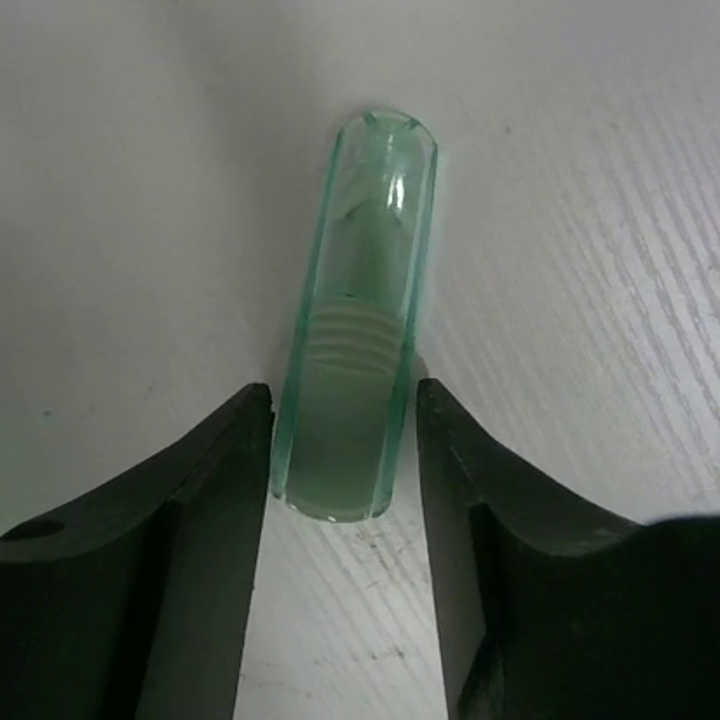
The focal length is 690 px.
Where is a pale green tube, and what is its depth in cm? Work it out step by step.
Position in the image: (339, 427)
Edges: (324, 519), (392, 111)
Span in pixels = √((392 − 324)² + (519 − 111)²) = 414 px
Actual span ≈ 8.7 cm
Distance from the camera = focal length × actual span / span in pixels = 690 × 8.7 / 414 = 14.5 cm
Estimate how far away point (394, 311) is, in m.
0.142
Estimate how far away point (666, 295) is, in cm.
14.3
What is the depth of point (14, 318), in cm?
15.6
